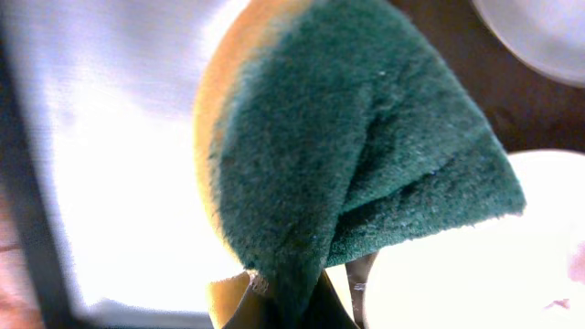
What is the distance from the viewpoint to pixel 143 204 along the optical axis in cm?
19.8

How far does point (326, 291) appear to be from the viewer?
66 millimetres

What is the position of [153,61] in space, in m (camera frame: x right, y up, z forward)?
(-0.080, 0.059, 0.167)

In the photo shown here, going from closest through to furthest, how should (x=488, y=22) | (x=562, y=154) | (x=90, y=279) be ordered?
(x=488, y=22) → (x=562, y=154) → (x=90, y=279)

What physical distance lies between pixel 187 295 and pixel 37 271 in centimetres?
11.0

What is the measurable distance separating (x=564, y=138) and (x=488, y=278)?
0.111 meters

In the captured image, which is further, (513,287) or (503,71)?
(513,287)

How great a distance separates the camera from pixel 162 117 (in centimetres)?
17.9

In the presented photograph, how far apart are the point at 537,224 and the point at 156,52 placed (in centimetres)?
27.1

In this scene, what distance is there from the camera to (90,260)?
0.214 m

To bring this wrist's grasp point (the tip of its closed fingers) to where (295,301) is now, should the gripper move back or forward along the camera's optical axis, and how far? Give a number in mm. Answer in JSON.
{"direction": "back", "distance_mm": 32}

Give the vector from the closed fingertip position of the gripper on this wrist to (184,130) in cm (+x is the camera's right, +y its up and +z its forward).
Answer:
(-6.6, 5.5, 8.6)

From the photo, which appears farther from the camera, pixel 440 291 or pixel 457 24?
pixel 440 291

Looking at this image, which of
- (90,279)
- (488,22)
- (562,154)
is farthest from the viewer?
(90,279)

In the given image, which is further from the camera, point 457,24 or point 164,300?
point 164,300

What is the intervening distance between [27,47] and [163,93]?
76 mm

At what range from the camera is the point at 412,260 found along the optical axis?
0.216 m

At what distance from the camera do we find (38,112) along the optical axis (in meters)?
0.176

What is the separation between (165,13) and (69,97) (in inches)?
3.07

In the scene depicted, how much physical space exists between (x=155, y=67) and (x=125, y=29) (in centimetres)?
2.4

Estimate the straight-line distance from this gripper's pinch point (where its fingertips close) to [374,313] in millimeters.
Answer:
176

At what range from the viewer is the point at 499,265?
21.8cm

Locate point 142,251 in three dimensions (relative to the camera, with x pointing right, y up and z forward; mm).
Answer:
(-109, -62, 212)

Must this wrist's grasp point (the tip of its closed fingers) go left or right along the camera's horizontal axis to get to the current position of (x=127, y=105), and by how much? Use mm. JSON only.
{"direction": "left", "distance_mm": 98}

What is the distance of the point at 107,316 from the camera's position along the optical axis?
0.235 m

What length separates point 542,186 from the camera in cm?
19.4

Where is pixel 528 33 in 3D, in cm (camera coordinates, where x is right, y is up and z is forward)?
(13.0, 7.3, 16.2)
